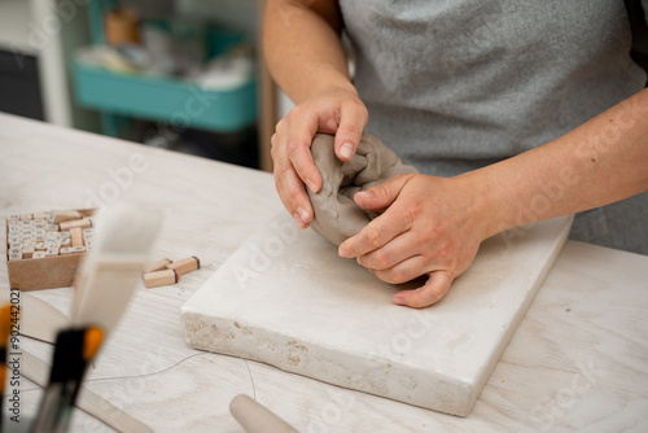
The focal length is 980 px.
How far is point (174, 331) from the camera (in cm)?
87.6
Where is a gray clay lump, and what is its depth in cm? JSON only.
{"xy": [347, 184], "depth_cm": 94.8}
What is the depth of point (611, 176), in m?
0.90
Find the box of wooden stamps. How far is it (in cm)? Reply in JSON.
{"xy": [47, 248], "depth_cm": 91.6}
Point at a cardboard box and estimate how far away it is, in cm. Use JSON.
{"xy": [43, 266], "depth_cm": 90.3}
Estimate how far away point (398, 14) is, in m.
1.01
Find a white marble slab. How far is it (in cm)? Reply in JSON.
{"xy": [360, 315], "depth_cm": 84.7}
